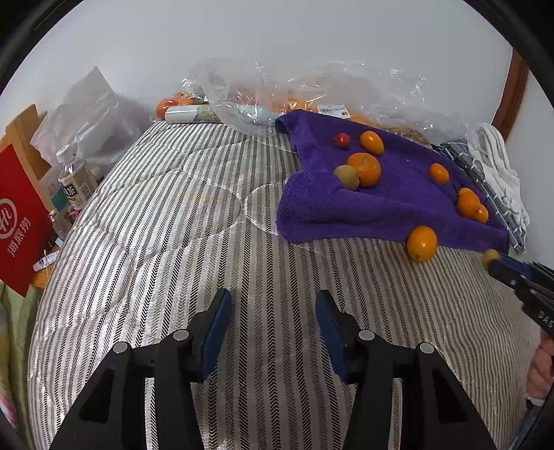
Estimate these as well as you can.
Camera-to-surface at (225,100) range?
The estimated depth of the surface at (225,100) from the camera is 10.6 in.

Where along the depth axis is the surface at (251,340), counting from the camera?
The estimated depth of the surface at (251,340) from the camera is 4.4 in.

Distance of the surface at (215,215) from the lens?
Looking through the camera, the surface at (215,215) is about 6.6 in away.

Quick one: how much further out is the surface at (165,251) than the surface at (413,391)?
The surface at (165,251) is more remote from the camera than the surface at (413,391) by 3.6 in.

Between the surface at (112,180) and the surface at (194,75), which is nearer the lens?
Looking at the surface at (194,75) and the surface at (112,180), the camera sits closer to the surface at (112,180).

